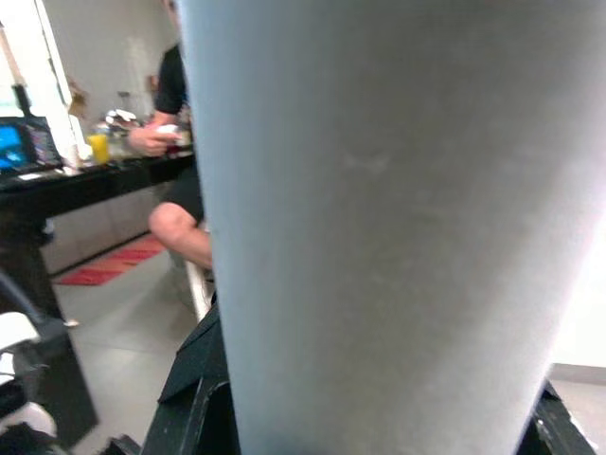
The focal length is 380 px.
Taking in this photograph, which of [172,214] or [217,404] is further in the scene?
[172,214]

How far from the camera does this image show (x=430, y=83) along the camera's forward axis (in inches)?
1.74

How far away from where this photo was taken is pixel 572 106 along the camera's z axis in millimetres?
45

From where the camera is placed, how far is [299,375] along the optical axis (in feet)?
0.193

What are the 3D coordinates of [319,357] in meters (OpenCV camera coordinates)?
(0.002, 0.020, 0.057)

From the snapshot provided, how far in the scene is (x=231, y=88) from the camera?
51 mm

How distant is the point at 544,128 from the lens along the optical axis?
0.150 ft

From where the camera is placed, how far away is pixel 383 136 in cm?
4.6

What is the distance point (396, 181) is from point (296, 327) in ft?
0.084

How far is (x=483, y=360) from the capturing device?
54 millimetres

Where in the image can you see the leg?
[378, 237]

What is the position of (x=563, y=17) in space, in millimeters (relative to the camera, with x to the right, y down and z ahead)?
(28, -22, 41)

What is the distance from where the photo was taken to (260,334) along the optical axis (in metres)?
0.060

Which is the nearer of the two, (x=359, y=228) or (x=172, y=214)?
(x=359, y=228)

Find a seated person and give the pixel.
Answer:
[179, 190]

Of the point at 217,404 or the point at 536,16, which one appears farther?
the point at 217,404
